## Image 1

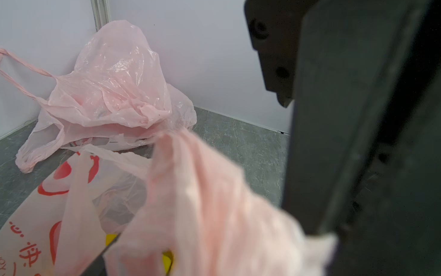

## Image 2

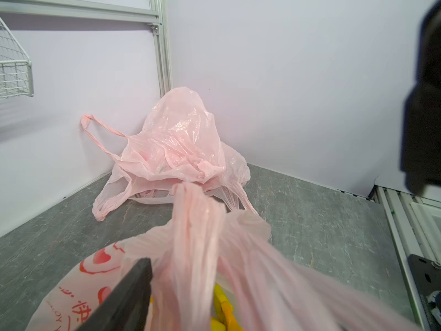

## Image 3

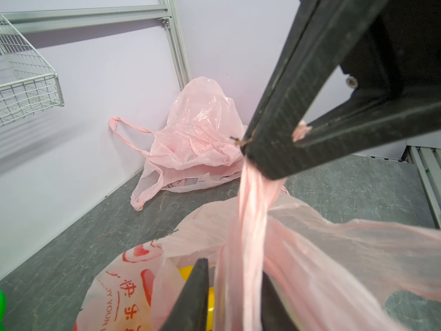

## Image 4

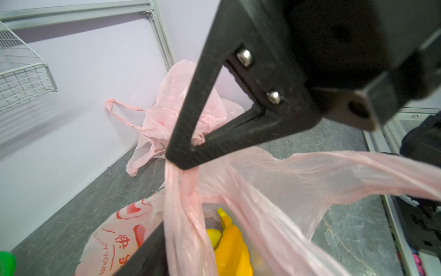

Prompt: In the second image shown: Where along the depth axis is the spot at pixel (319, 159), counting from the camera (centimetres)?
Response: I'd say 59.5 centimetres.

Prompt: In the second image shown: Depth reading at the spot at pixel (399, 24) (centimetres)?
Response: Somewhere near 42.0 centimetres.

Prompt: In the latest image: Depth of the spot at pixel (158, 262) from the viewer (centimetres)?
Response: Maybe 6.9 centimetres.

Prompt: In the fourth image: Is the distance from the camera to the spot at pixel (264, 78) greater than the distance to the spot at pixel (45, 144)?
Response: no

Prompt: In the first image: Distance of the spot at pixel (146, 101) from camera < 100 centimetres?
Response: yes

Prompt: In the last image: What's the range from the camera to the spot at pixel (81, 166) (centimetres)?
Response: The depth is 47.4 centimetres.

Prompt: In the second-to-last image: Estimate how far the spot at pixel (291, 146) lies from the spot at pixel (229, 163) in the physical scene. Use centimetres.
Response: Close to 39.2 centimetres.

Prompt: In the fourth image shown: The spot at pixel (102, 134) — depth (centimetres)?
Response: Roughly 51.4 centimetres.

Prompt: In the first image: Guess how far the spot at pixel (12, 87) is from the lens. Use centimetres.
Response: About 42.6 centimetres.

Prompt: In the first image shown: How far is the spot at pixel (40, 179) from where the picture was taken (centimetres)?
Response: I'd say 36.0 centimetres.

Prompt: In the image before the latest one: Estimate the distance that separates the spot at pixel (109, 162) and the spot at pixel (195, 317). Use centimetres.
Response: Best guess: 58.7 centimetres.

